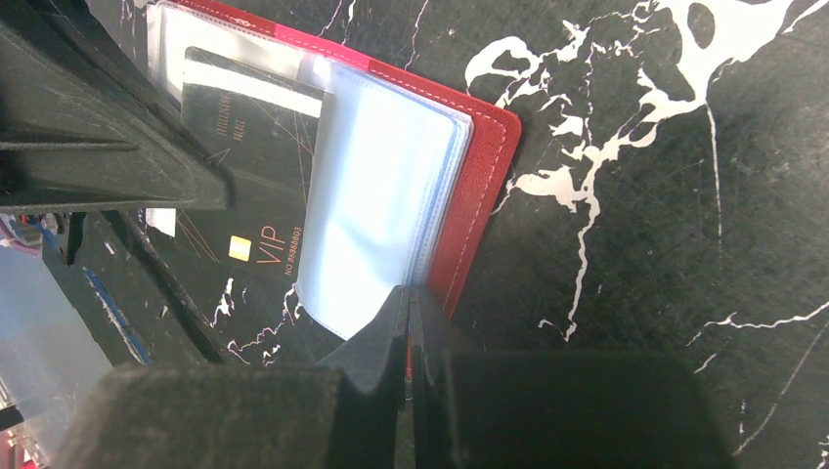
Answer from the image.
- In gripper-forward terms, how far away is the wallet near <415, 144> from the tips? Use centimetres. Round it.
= 3
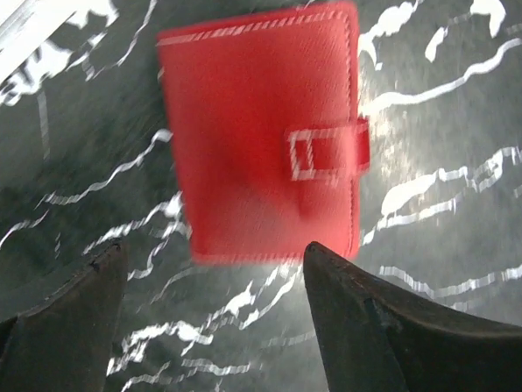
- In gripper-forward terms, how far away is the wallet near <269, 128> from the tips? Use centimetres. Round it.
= 3
